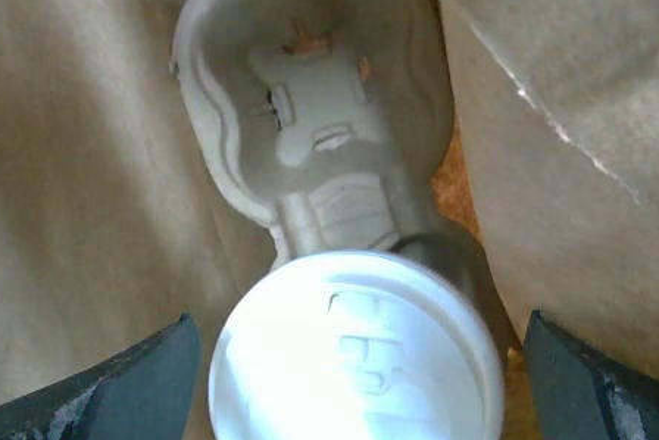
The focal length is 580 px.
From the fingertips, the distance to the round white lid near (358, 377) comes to 1.1 centimeters.
